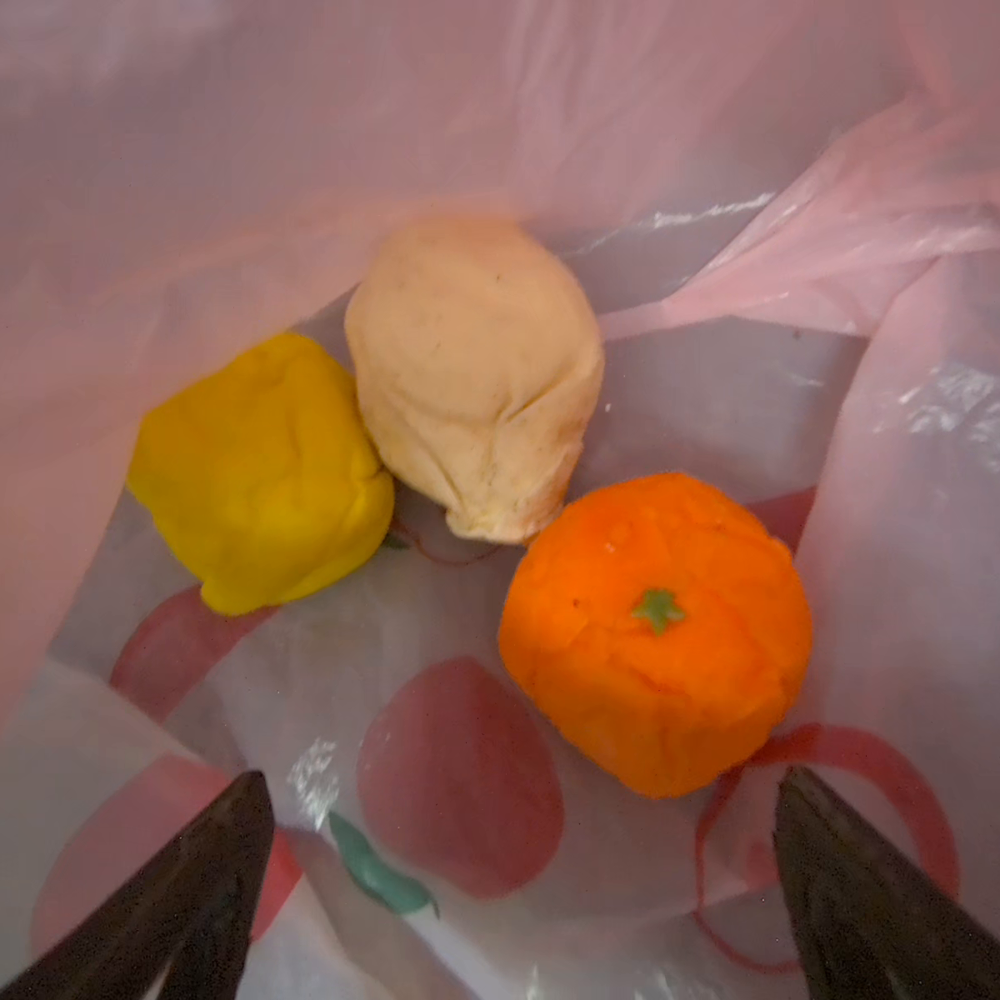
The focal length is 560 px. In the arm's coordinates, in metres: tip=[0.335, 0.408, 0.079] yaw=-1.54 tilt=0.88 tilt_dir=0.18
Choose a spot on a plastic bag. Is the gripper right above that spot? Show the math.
Plastic bag: at (981, 414)
Where the gripper would land: (549, 781)
Error right in the picture ≈ 0.131 m
Error up in the picture ≈ 0.090 m
Picture right, in the arm's axes = (cos(yaw), sin(yaw)) = (cos(-1.54), sin(-1.54)) = (0.031, -1.000)
Picture up, in the arm's axes = (-sin(yaw), cos(yaw)) = (1.000, 0.031)
Move = error right × picture right + error up × picture up = 0.131 × (0.031, -1.000) + 0.090 × (1.000, 0.031) = (0.094, -0.128) m
New position = tip + move = (0.335, 0.408) + (0.094, -0.128) = (0.429, 0.280) m
Distance to move = √(0.094² + (-0.128)²) = 0.159 m
Lined up (within 0.02 m)? 0.159 ≥ 0.02, so no
